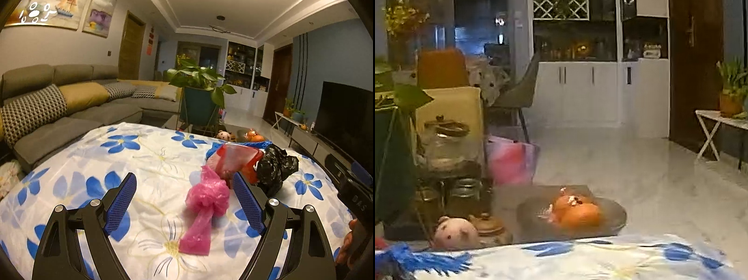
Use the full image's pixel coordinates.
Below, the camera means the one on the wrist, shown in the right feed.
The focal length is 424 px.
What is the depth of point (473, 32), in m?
4.87
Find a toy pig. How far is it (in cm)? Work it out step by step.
Position in the image: (457, 232)
Opposite edges: (435, 232), (478, 235)
Size in the image = sqrt((478 - 435)**2 + (235 - 232)**2) = 43 px
Real size ~ 7.1 cm
Distance from the camera = focal length * real size / size in the image = 424 * 7.1 / 43 = 70.0 cm
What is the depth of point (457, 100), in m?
2.09
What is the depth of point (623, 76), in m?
4.66
